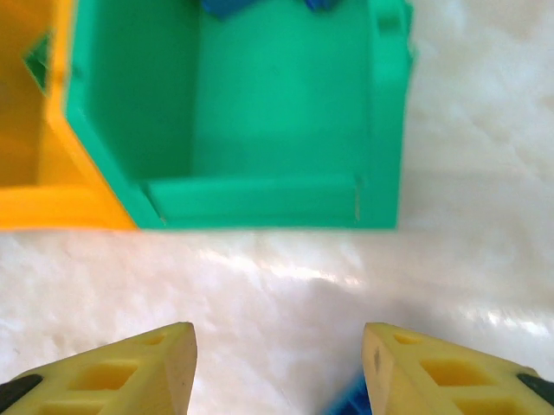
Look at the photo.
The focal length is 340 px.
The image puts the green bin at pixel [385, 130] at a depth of 105 mm.
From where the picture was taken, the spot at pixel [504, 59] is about 158 mm away.
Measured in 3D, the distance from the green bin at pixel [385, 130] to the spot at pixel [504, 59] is 101 mm.
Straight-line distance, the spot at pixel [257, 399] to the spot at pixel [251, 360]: 19 mm.
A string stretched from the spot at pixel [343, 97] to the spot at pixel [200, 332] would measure 147 mm.
